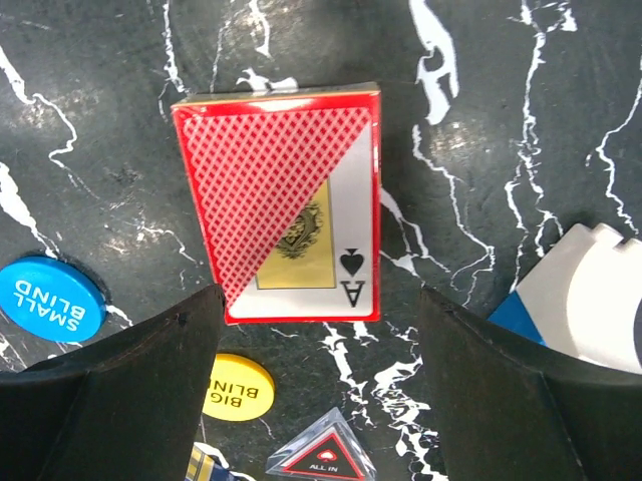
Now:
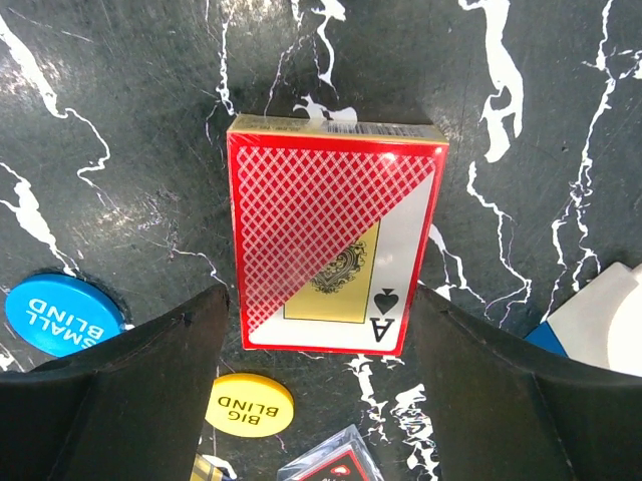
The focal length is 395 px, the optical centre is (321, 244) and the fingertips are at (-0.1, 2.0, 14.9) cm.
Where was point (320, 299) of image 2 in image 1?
[288, 265]
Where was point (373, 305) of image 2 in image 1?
[340, 267]
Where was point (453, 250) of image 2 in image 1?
[410, 217]
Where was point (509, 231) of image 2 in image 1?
[462, 196]
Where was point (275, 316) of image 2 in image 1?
[249, 287]
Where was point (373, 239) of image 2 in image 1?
[326, 198]
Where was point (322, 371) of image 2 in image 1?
[297, 349]
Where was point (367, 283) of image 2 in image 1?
[330, 244]
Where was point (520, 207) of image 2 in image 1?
[470, 170]
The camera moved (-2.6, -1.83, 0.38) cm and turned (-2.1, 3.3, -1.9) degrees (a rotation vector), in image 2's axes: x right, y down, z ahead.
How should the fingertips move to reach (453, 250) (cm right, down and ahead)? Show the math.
In image 1: (410, 217)
Lens distortion: small
With the camera's turn undone = (410, 217) rotated by (2.1, -3.3, 1.9) degrees = (388, 205)
Shift in x = 388 - 453 = -65 px
Pixels from centre = 388 - 321 = 67 px
Depth = (focal length * move right - pixels from centre * move ahead) / shift = (395 * (-2.6) - 67 * 0.38) / (-65) = (-1027 - 25.46) / (-65) = -1052.46 / (-65) = 16.2 cm
Right of the camera = (x - centre x) * depth / focal length = (453 - 321) * 16.2 / 395 = 5.4 cm
Down from the camera = (y - centre y) * depth / focal length = (250 - 244) * 16.2 / 395 = 0.2 cm
Offset = (right, down, depth) - fingertips = (5.4, 0.2, 16.2) - (-0.1, 2.0, 14.9) = (5.5, -1.8, 1.3) cm
Would the fingertips close on that exact spot? no
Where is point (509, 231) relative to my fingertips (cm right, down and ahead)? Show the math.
In image 1: (462, 196)
Lens distortion: small
With the camera's turn undone = (462, 196) rotated by (2.1, -3.3, 1.9) degrees = (439, 187)
Shift in x = 439 - 509 = -70 px
Pixels from centre = 439 - 321 = 118 px
Depth = (focal length * move right - pixels from centre * move ahead) / shift = (395 * (-2.6) - 118 * 0.38) / (-70) = (-1027 - 44.84) / (-70) = -1071.84 / (-70) = 15.3 cm
Right of the camera = (x - centre x) * depth / focal length = (509 - 321) * 15.3 / 395 = 7.3 cm
Down from the camera = (y - centre y) * depth / focal length = (231 - 244) * 15.3 / 395 = -0.5 cm
Offset = (right, down, depth) - fingertips = (7.3, -0.5, 15.3) - (-0.1, 2.0, 14.9) = (7.4, -2.5, 0.4) cm
Would the fingertips close on that exact spot? no
